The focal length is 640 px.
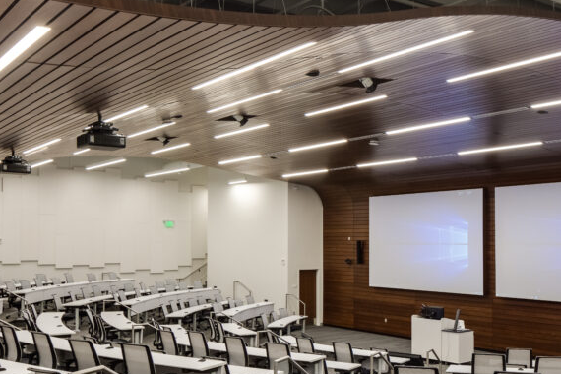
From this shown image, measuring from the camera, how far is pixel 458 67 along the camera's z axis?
719cm

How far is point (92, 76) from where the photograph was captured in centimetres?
742

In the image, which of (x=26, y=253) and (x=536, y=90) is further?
(x=26, y=253)

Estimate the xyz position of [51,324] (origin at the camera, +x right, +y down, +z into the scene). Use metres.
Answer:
(-3.77, 2.29, 10.76)

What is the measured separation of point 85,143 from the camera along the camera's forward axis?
8.67 meters

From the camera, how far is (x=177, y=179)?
2619 centimetres

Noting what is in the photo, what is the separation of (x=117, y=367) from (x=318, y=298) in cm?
1259

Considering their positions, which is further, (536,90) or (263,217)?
(263,217)

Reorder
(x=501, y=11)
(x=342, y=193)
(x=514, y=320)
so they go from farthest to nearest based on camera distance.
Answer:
(x=342, y=193) → (x=514, y=320) → (x=501, y=11)

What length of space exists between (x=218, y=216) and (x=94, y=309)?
636cm

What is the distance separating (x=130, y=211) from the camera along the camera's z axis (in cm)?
2496

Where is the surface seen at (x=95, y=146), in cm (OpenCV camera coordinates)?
(-240, -52, 868)

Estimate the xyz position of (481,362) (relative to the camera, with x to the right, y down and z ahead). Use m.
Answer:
(2.32, 2.02, 7.05)

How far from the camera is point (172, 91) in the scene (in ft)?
26.9

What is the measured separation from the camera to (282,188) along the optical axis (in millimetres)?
19400

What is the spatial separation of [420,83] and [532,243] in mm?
7981

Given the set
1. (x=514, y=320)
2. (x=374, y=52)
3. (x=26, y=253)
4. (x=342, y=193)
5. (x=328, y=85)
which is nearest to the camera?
(x=374, y=52)

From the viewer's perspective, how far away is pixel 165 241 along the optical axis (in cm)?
2557

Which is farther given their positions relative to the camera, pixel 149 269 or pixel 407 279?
pixel 149 269

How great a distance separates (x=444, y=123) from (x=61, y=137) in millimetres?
6781

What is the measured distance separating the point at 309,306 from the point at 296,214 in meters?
3.00

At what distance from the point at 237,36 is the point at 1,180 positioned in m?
19.6

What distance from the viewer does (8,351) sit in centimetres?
826
